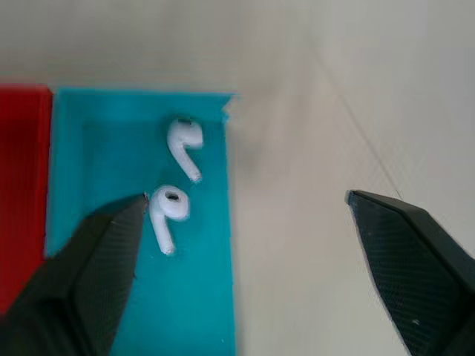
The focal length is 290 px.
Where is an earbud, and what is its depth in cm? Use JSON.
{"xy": [160, 211], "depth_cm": 15.3}
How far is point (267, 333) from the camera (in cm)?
16.6
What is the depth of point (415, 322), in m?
0.068
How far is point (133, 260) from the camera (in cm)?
9.0
